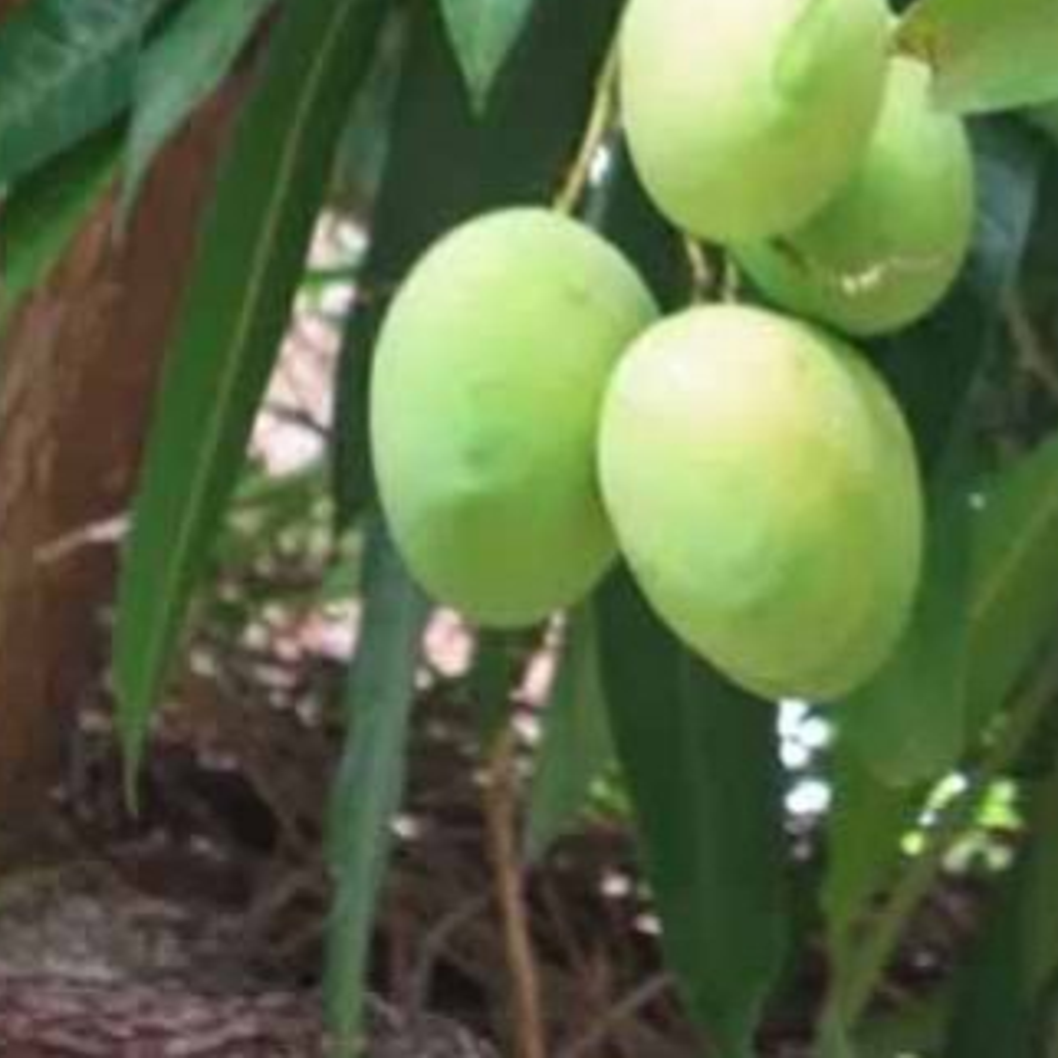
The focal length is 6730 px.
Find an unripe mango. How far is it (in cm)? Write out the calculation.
Position in the image: (501, 412)
Edges: (481, 619), (524, 211)
Apparent span = √((524 - 481)² + (619 - 211)²) = 410 px
Physical span ≈ 9.1 cm
Depth = focal length · physical span / apparent span = 6730 · 9.1 / 410 = 149.4 cm
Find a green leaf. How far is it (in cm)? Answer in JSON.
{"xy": [244, 303], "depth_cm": 189.9}
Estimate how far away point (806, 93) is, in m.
1.43
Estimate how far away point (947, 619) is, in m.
1.86
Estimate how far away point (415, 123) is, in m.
1.93
